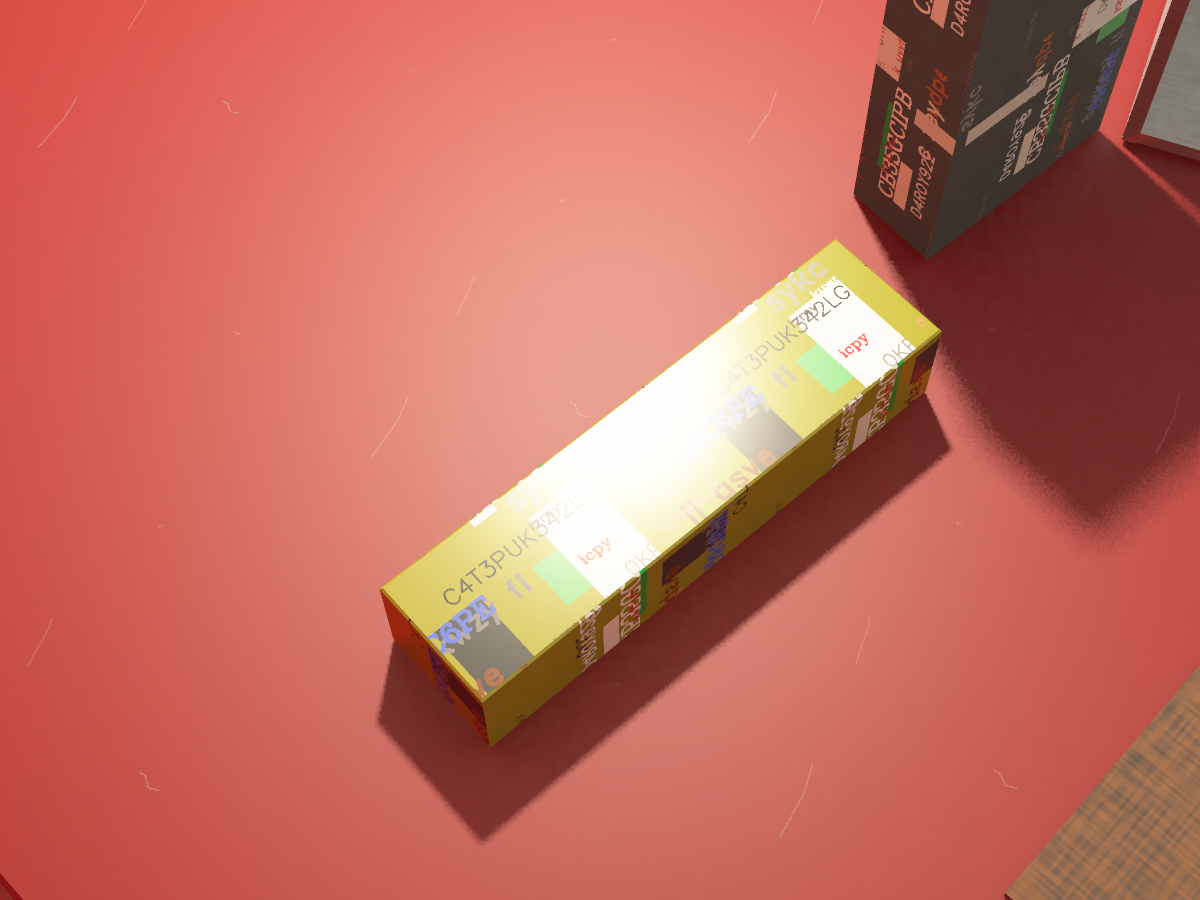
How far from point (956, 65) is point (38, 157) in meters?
0.331

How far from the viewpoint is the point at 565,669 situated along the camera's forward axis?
575mm

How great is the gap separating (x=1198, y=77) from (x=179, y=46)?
1.234ft

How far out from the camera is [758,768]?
57.4cm

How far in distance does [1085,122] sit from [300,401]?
11.51 inches

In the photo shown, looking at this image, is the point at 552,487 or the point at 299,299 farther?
the point at 299,299

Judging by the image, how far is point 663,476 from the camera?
1.896 ft

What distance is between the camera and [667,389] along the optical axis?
0.593 metres

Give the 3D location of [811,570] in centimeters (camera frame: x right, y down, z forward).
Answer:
(6.7, 3.8, 60.5)

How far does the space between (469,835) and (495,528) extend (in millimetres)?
92

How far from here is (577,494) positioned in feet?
1.888

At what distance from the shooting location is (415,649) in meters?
0.576

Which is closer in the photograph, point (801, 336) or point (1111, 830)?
point (1111, 830)

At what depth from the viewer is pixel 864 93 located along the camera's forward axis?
697 mm

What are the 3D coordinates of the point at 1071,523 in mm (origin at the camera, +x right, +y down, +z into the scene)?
(152, 24, 612)

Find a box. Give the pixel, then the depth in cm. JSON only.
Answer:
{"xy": [659, 490], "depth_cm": 57.6}

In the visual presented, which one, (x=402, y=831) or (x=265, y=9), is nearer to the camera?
(x=402, y=831)

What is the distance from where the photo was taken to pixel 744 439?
1.915 ft
